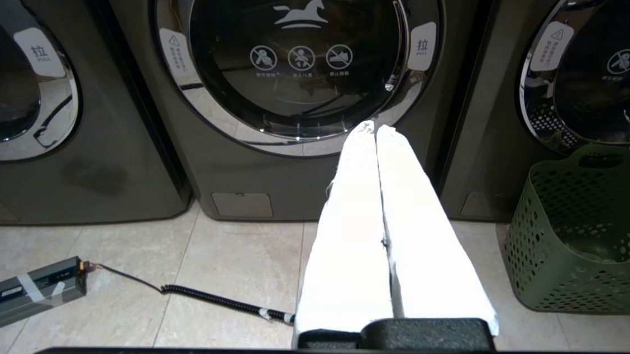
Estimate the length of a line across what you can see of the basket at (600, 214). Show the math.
True size ≈ 41.2 cm
Edge pixels: (600, 145), (600, 314)
Size in pixels = 314 − 145 = 169 px
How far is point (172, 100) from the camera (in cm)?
76.8
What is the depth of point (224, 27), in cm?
66.4
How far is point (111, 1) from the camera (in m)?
0.63
